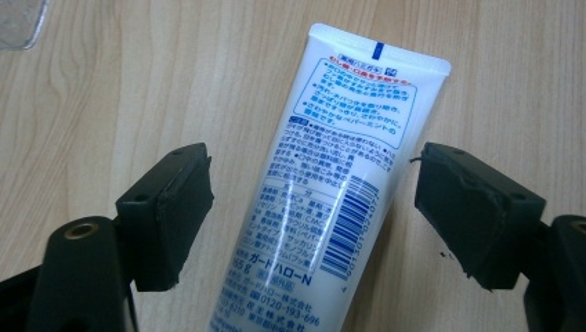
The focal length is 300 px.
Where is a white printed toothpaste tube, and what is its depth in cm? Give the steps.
Location: (332, 201)
Edges: (262, 174), (383, 215)
Span in the image = sqrt((383 - 262)^2 + (215 - 174)^2) = 128 px
Physical span: about 4.8 cm
Depth = focal length * physical span / span in the image = 300 * 4.8 / 128 = 11.2 cm
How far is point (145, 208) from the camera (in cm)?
6.8
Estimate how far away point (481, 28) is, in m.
0.14
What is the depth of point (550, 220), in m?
0.12
